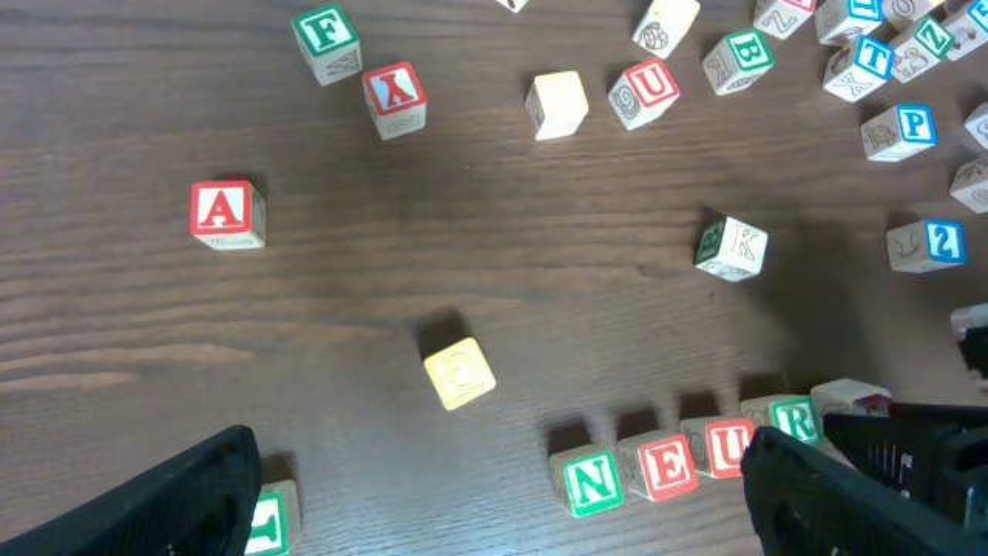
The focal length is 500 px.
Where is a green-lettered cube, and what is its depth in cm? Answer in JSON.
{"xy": [328, 37], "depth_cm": 29.7}
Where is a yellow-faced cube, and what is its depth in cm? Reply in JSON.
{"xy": [460, 376], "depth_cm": 27.0}
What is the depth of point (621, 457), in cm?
30.0
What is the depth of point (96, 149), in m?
0.291
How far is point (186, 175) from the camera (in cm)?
29.6
